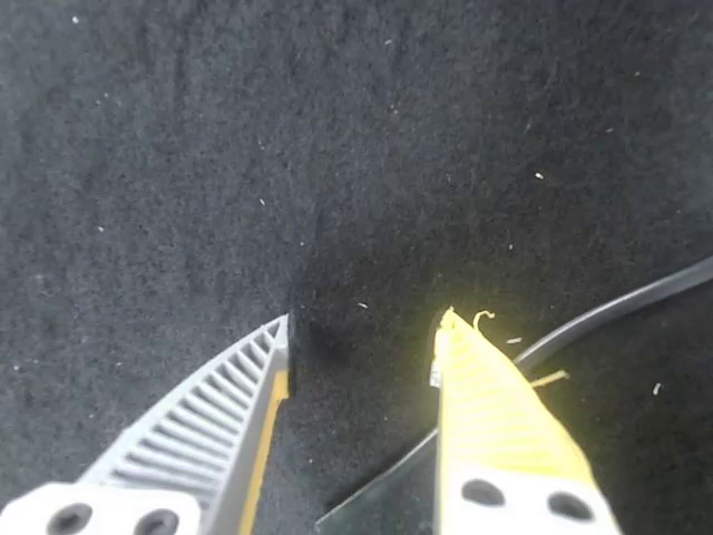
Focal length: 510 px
Q: Say the depth of the spot at (370,266). Use centimetres. Return JSON.
A: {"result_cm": 12.5}
Q: What distance separates the spot at (566,475) from the camera in centimetres? Return JSON.
A: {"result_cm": 7.6}
Q: Say the depth of the spot at (675,295). Use centimetres. Return JSON.
A: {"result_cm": 12.3}
Q: camera to the spot at (257,159) distance pls
Use centimetres. Return JSON.
A: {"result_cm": 12.3}
Q: Taking depth into account, what's the distance between the spot at (564,145) and the spot at (370,266) in centimetres? Return JSON.
A: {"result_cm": 5.4}
Q: distance camera the spot at (564,145)
Use centimetres. Return JSON.
A: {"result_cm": 12.0}
